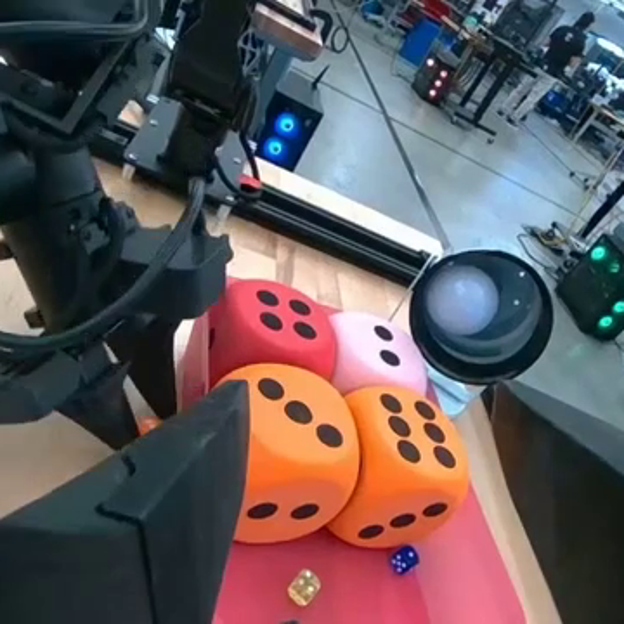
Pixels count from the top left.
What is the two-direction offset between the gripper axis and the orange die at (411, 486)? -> It's 4.0 cm right and 16.0 cm down in the gripper's frame.
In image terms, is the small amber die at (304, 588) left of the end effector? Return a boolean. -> True
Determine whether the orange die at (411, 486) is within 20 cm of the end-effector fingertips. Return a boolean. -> False
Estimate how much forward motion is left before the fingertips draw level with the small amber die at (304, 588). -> That'd be 15.5 cm.
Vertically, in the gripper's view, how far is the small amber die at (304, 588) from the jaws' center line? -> 21.2 cm down in the tool frame.
